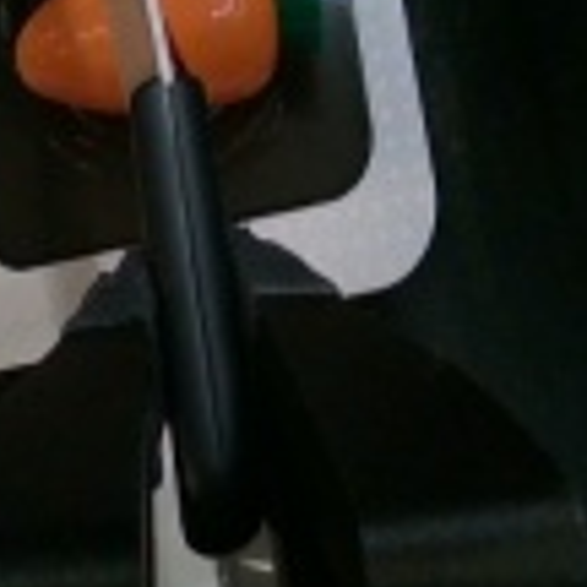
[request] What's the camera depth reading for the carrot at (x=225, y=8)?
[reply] 22.4 centimetres
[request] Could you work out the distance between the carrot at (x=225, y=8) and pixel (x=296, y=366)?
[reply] 13.9 centimetres
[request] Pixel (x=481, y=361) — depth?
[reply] 27.3 centimetres
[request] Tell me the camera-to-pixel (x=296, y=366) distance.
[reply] 10.2 centimetres
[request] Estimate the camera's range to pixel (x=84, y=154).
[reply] 25.1 centimetres
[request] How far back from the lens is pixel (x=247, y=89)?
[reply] 23.6 centimetres
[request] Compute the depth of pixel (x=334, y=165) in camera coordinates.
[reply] 25.0 centimetres
